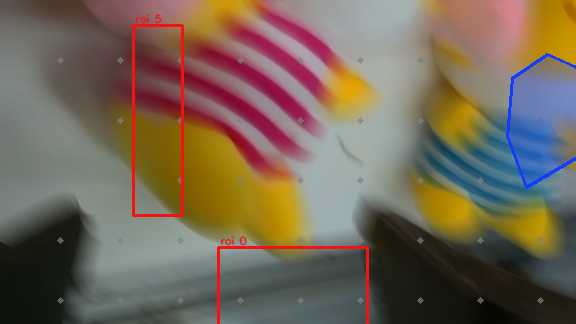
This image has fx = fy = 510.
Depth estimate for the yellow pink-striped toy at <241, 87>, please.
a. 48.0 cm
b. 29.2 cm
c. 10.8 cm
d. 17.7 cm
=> d
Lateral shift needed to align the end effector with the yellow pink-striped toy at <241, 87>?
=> right by 0.5 cm
